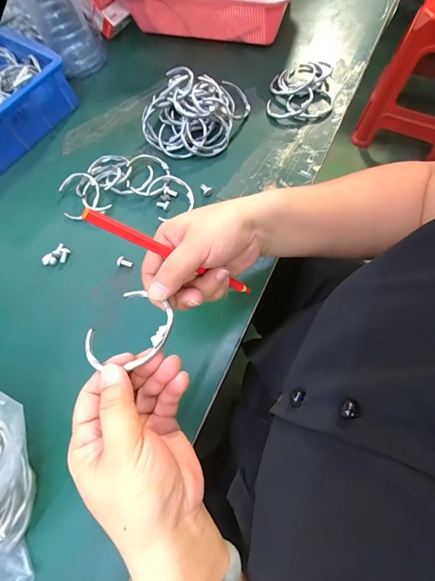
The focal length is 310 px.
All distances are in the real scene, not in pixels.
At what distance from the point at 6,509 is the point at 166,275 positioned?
238mm

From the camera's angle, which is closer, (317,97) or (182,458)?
(182,458)

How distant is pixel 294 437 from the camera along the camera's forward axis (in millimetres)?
194

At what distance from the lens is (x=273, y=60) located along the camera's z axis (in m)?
0.472

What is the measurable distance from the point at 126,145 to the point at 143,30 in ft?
0.808

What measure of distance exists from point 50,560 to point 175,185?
39.7 cm

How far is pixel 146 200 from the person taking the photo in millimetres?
397

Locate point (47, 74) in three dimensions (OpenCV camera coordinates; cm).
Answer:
(-23.8, -30.4, 41.3)

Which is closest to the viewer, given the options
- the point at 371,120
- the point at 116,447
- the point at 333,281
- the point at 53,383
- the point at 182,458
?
the point at 116,447

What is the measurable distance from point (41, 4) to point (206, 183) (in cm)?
38.8

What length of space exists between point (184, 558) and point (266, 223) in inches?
8.74

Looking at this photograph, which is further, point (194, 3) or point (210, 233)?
point (194, 3)

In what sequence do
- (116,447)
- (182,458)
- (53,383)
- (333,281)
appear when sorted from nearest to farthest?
(116,447)
(182,458)
(53,383)
(333,281)

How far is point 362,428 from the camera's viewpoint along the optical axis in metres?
0.159

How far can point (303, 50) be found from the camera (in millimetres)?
464

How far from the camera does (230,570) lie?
0.198 metres

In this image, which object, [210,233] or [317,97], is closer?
[210,233]

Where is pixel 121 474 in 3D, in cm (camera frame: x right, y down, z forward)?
(-5.2, 9.9, 17.9)

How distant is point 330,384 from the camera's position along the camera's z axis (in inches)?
7.42

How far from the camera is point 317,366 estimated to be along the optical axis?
207 mm

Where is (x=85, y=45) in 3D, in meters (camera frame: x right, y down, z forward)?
(-0.217, -0.403, 0.478)

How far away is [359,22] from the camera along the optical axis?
0.483m

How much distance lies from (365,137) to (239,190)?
46.35 inches
